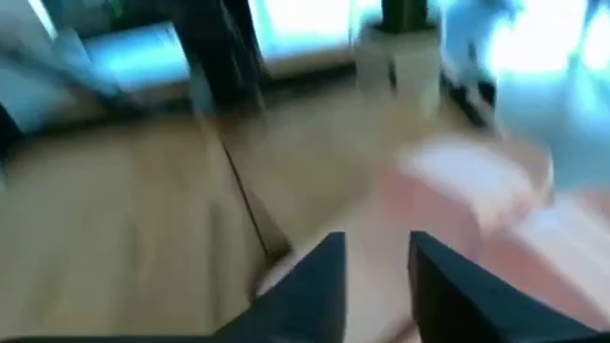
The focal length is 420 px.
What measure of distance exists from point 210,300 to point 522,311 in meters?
0.419

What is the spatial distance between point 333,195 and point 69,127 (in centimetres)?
44.3

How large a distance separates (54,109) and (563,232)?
744 mm

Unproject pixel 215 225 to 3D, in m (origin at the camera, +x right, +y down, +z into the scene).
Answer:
(-0.106, 0.066, 0.511)

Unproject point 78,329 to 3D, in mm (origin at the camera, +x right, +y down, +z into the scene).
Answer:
(-229, 161, 440)

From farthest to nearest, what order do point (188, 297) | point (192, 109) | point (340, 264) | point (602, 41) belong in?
point (602, 41), point (192, 109), point (188, 297), point (340, 264)

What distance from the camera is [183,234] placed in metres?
0.508

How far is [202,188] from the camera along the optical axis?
559mm

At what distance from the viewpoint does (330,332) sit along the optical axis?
70 mm

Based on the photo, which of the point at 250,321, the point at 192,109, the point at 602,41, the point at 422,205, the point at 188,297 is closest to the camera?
the point at 250,321

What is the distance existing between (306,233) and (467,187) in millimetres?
249

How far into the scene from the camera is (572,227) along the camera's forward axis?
0.231m

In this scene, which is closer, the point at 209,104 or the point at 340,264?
the point at 340,264

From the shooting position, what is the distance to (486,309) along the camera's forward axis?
63 mm

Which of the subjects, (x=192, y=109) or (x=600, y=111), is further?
(x=600, y=111)

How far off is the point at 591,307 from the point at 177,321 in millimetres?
370

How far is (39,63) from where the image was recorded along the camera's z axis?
62.2 centimetres

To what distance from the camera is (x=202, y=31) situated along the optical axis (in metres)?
0.595

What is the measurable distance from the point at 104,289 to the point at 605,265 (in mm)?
468

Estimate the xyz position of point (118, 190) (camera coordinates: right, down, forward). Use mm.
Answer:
(-248, 25, 580)

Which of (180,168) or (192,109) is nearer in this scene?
(180,168)

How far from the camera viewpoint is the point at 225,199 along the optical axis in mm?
541

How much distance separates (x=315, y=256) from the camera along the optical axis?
89mm
